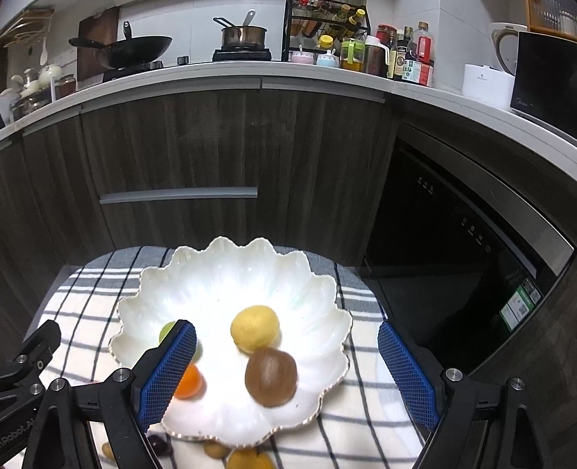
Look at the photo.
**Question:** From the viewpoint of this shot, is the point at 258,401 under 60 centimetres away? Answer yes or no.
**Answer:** yes

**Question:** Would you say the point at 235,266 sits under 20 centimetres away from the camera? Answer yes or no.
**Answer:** no

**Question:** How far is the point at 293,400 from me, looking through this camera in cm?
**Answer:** 23.5 centimetres

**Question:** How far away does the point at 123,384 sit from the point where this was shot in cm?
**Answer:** 5.9 centimetres

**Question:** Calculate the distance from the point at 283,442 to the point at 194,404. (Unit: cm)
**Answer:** 11.1 centimetres

